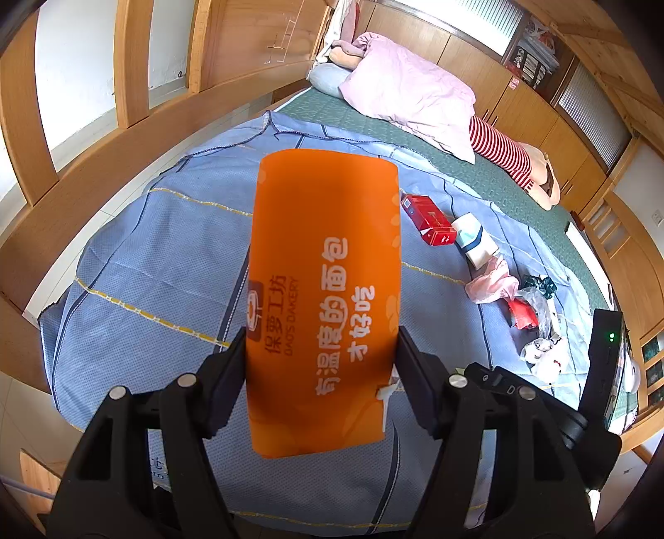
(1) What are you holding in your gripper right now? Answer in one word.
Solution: Package
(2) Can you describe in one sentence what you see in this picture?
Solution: A black gripper holds an orange package with Chinese writing over a wooden-framed bed with a blue quilted cover, where a pink cloth, a red-striped item, a small red box and some wrappers are lying.
(3) Say the depth of the big bed near (519, 195). In cm, please. Leave out the unit.
Solution: 73.4
(4) What is the depth value of the spot at pixel (217, 331) (cm)? Leave out the unit.
Solution: 20.6
